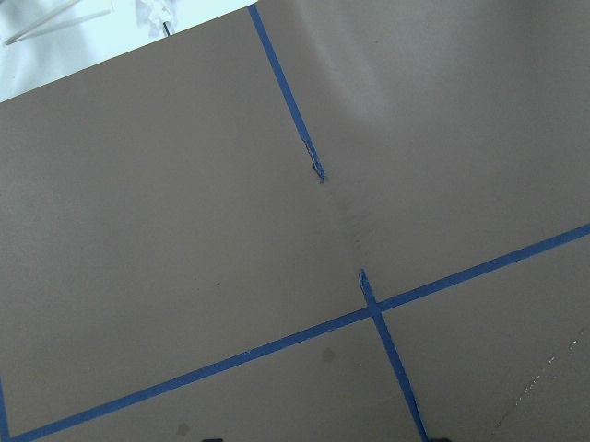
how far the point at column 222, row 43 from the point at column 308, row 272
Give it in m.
About 0.303 m.
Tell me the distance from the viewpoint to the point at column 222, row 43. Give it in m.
About 0.529 m.
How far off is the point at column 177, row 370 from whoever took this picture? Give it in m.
About 0.437 m.
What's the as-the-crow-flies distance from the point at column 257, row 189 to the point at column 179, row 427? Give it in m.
About 0.257 m.
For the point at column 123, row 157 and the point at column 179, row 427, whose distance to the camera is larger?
The point at column 123, row 157.
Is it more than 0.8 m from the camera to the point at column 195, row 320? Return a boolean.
False
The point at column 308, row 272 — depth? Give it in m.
About 0.447 m.
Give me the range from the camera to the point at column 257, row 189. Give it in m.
About 0.476 m.
